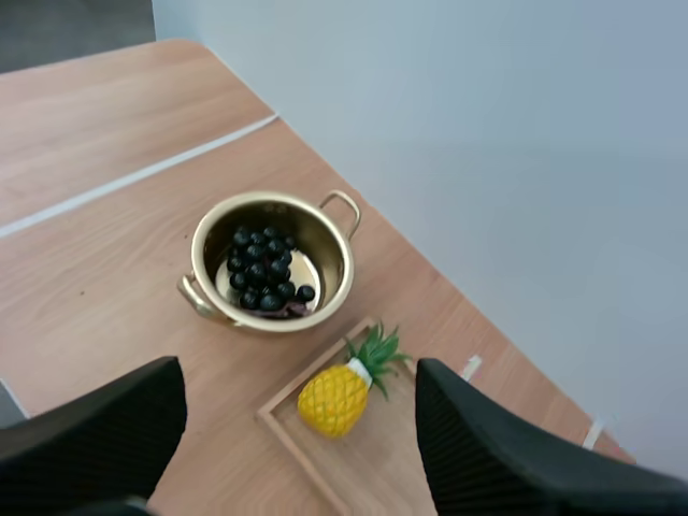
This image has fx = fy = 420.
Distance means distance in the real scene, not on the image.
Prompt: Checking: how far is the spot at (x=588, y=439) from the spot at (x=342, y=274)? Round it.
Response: That's roughly 37 cm.

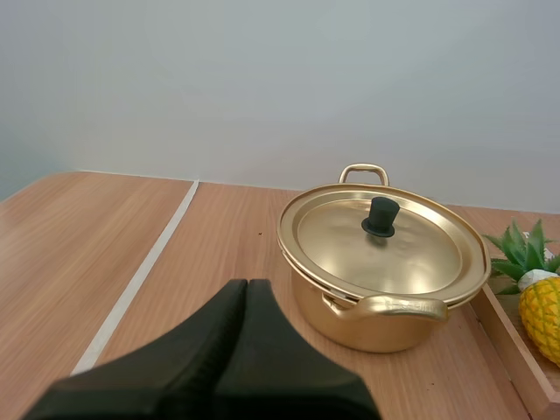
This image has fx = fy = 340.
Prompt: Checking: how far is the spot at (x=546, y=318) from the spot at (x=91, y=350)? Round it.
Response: That's roughly 34 cm.

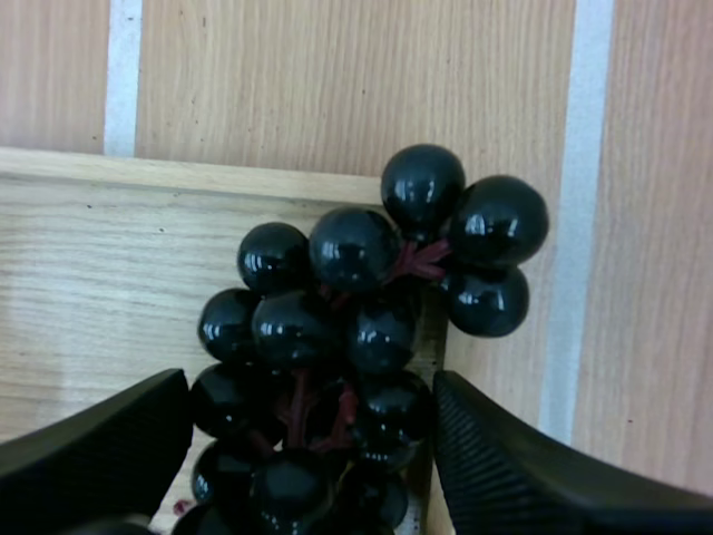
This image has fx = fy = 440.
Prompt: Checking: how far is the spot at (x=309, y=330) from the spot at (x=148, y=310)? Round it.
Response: That's roughly 8 cm.

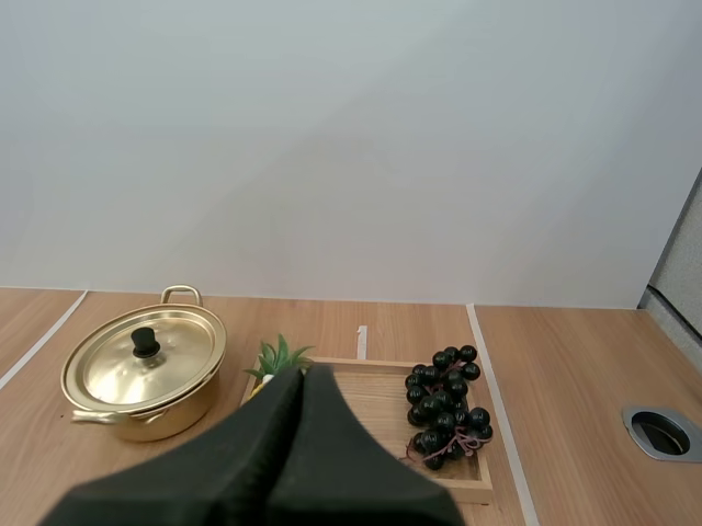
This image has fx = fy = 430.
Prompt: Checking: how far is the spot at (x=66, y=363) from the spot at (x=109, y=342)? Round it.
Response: That's roughly 5 cm.

